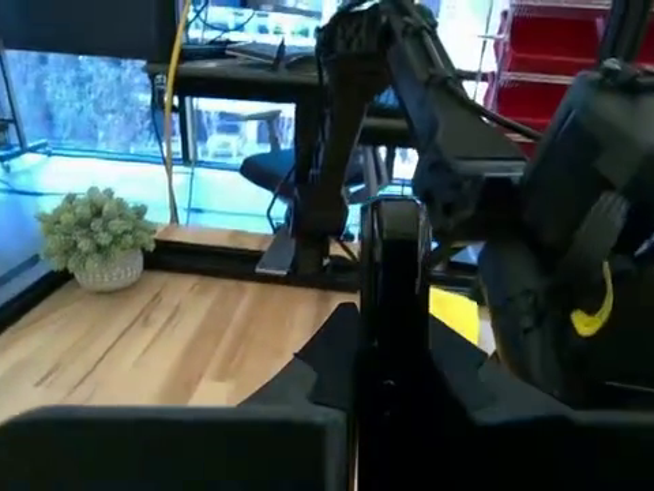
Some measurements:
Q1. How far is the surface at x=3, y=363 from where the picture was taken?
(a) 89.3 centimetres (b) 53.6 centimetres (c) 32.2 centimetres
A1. (b) 53.6 centimetres

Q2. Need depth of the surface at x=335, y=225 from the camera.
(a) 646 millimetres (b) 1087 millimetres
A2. (a) 646 millimetres

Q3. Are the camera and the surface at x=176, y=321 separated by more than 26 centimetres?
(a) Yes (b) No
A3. (a) Yes

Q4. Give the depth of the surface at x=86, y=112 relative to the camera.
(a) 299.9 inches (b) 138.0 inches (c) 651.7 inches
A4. (b) 138.0 inches

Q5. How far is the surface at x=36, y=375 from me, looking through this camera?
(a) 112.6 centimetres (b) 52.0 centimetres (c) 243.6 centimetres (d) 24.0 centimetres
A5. (b) 52.0 centimetres

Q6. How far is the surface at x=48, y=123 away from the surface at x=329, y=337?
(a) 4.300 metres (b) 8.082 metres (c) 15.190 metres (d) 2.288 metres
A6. (a) 4.300 metres

